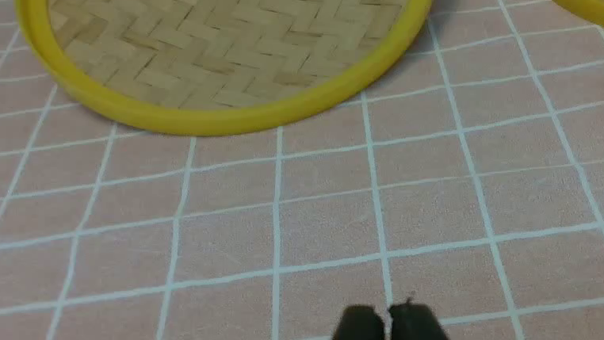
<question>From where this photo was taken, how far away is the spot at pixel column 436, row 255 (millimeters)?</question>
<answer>About 304 millimeters.</answer>
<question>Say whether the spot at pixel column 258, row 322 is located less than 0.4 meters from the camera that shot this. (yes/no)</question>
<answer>Yes.</answer>
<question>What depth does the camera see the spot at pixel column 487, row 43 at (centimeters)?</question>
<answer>I'd estimate 42.1 centimeters.</answer>
